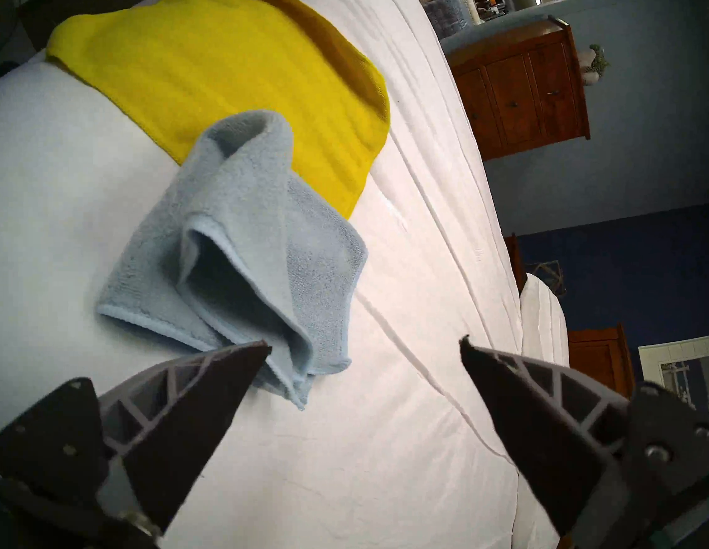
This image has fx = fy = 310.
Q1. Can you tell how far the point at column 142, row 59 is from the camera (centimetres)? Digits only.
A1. 15.3

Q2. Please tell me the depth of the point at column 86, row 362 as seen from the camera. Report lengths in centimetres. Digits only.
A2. 11.0

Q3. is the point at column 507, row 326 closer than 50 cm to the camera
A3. No

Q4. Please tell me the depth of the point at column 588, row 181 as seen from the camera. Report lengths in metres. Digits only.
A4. 2.031

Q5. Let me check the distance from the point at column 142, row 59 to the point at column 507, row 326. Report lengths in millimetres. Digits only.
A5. 1045

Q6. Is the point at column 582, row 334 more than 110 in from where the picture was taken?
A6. No

